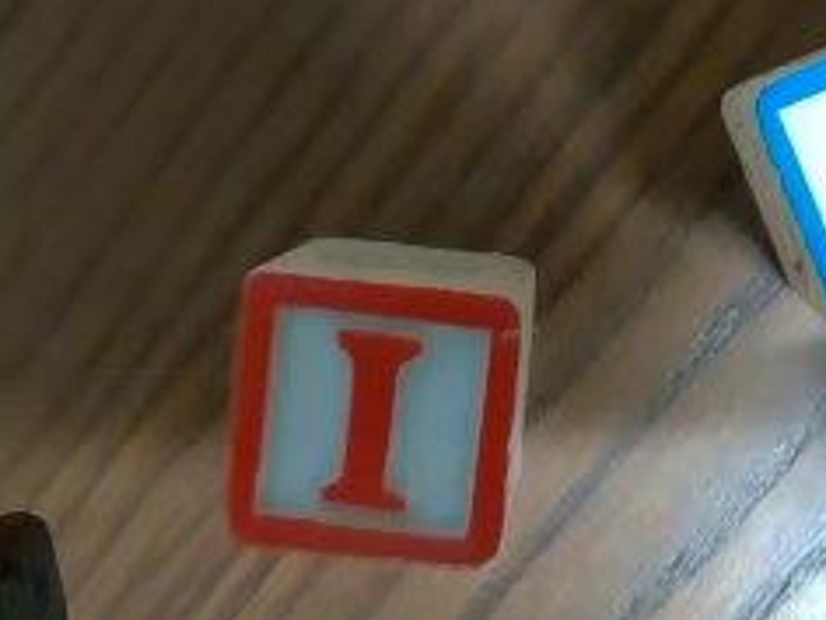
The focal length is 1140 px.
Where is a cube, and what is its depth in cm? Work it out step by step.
Pixel: (386, 324)
Opposite edges: (234, 387), (520, 414)
Size in the image = √((520 - 234)² + (414 - 387)²) = 287 px
Physical size ≈ 3.0 cm
Depth = focal length × physical size / size in the image = 1140 × 3.0 / 287 = 11.9 cm
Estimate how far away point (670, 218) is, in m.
0.149
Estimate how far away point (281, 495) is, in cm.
12.0
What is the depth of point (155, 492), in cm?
15.3
